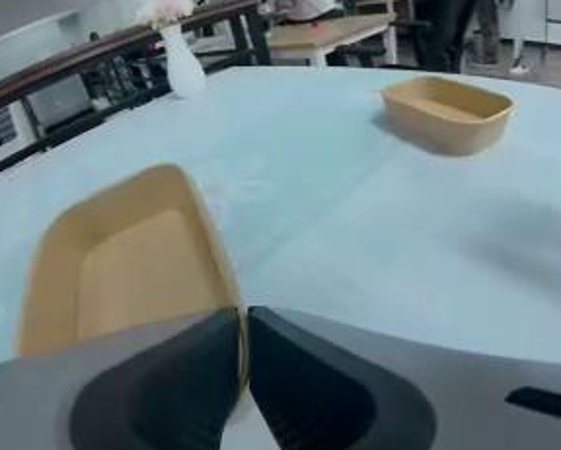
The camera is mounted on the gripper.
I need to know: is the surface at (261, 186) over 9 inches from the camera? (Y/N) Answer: Y
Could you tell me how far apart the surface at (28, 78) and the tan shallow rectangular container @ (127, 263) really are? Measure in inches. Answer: Approximately 34.4 inches
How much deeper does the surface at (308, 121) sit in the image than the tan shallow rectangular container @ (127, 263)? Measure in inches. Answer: Approximately 11.3 inches
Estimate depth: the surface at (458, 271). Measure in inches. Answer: Approximately 8.4 inches
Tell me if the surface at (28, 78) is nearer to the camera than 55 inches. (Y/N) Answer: Y
